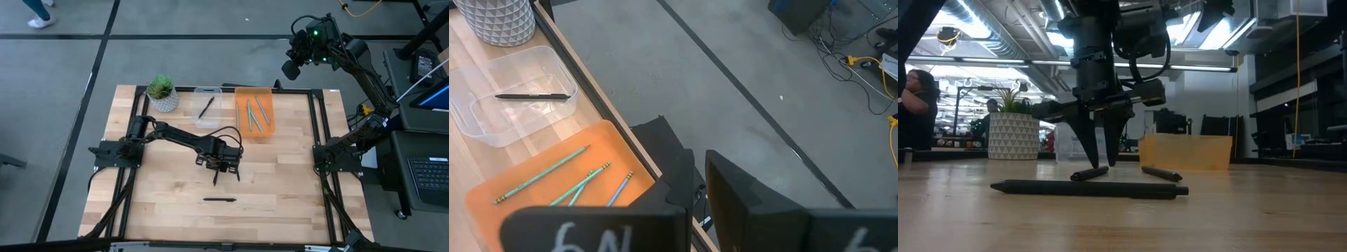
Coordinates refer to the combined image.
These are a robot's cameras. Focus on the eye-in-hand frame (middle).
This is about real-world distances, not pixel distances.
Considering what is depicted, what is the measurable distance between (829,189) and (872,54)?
1.922 metres

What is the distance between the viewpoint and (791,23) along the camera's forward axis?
230.6 cm

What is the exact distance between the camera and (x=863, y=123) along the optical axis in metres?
2.022

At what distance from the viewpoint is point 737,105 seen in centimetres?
173.0

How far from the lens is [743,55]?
1.996 metres

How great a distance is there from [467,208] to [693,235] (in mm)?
405

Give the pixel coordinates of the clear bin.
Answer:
[491, 126]

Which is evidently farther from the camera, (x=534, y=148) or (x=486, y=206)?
(x=534, y=148)

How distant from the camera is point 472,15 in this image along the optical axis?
0.452m

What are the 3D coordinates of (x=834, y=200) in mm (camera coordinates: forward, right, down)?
(1588, 1147, 539)

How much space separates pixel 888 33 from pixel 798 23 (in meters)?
1.211

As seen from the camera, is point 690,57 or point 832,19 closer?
point 690,57

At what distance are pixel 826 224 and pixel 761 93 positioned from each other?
1963 mm

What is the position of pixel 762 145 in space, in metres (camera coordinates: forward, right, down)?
(1.634, 0.648, 0.149)

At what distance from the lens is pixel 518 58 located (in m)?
0.523

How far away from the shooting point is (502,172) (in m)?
0.420

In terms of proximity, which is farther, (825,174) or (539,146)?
(825,174)

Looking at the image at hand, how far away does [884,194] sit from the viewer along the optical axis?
1725 mm
